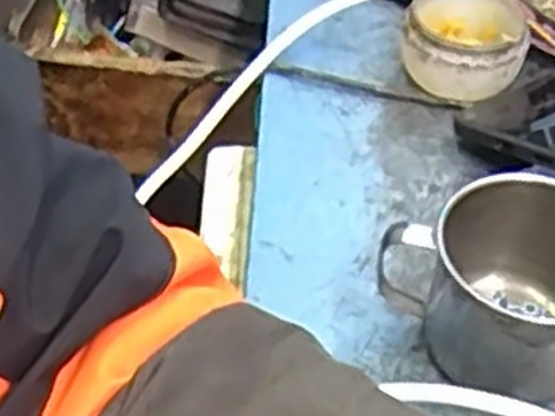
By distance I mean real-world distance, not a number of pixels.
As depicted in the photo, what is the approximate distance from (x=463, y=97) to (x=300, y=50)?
0.298ft

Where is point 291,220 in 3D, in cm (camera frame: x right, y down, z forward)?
(0.6, 0.5, 44.2)

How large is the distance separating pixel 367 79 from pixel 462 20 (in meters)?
0.06

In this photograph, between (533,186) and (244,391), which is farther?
(533,186)

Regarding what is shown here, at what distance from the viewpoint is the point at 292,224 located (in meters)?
0.44

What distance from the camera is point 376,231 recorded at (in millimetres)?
444

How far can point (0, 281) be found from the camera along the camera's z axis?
10.69 inches

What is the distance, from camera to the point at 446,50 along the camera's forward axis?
478 millimetres

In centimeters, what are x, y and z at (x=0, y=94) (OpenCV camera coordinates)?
(-7.9, -3.2, 28.2)

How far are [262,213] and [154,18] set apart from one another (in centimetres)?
28.9

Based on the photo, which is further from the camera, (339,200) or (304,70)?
(304,70)

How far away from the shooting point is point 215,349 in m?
0.30

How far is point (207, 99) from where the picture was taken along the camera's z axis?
66.1 centimetres

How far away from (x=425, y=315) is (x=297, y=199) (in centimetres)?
8.6

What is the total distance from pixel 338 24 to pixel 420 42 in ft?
0.25

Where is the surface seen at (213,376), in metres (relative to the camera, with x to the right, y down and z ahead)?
(-0.018, 0.048, 0.288)

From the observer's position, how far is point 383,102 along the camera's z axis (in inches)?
19.75

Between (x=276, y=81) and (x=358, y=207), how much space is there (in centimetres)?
9.3

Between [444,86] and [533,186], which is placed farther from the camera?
[444,86]

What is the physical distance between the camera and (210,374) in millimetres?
289

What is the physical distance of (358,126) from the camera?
0.49 metres

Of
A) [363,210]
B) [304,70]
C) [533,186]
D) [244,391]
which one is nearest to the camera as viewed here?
[244,391]

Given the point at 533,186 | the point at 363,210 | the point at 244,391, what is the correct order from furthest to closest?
1. the point at 363,210
2. the point at 533,186
3. the point at 244,391
